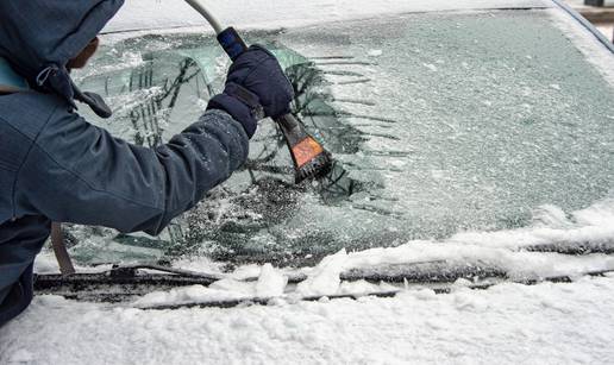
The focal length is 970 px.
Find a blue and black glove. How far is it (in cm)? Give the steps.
Location: (255, 89)
Opposite edges: (238, 120), (273, 55)
Span in pixels = sqrt((273 - 238)**2 + (120 - 55)**2) = 74 px
Physical span ~ 13.0 cm
Depth = focal length * physical span / span in pixels = 970 * 13.0 / 74 = 170.4 cm
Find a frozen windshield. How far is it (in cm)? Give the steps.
Location: (383, 134)
Opposite edges: (69, 230), (612, 111)
Span in pixels = sqrt((612 - 69)**2 + (230 - 111)**2) = 556 px
Physical span ~ 112.5 cm
Depth = focal length * physical span / span in pixels = 970 * 112.5 / 556 = 196.3 cm
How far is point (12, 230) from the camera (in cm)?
150.2
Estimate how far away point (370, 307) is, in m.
1.521
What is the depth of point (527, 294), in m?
1.529
